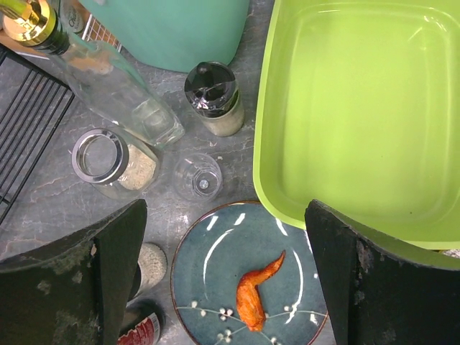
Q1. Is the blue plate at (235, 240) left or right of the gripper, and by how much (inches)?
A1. right: 0.5 inches

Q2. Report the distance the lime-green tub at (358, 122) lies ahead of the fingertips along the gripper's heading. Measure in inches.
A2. about 9.0 inches

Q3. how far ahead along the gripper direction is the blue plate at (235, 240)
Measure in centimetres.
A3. about 9.7 centimetres

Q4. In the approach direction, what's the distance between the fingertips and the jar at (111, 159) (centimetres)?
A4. about 14.8 centimetres

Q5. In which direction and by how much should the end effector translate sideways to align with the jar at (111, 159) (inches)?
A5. left: 5.4 inches

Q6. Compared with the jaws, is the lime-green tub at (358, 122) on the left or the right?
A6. right

